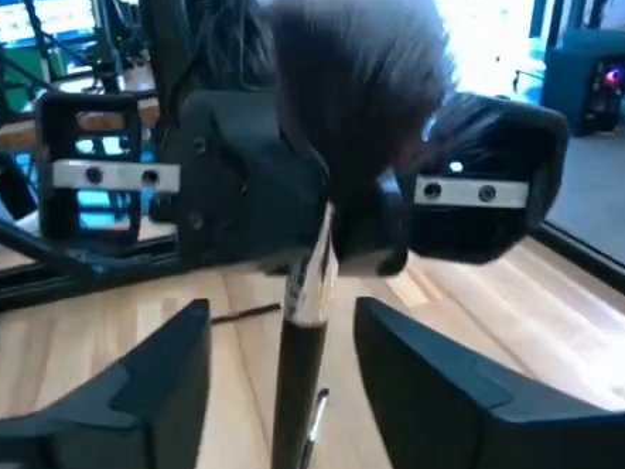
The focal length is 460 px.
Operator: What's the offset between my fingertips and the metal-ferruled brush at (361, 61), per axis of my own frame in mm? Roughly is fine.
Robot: right: 16 / up: 58 / forward: 18
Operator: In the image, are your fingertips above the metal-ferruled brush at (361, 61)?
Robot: no
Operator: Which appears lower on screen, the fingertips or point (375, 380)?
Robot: point (375, 380)
